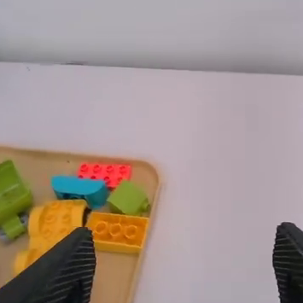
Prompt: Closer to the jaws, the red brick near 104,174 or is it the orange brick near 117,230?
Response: The orange brick

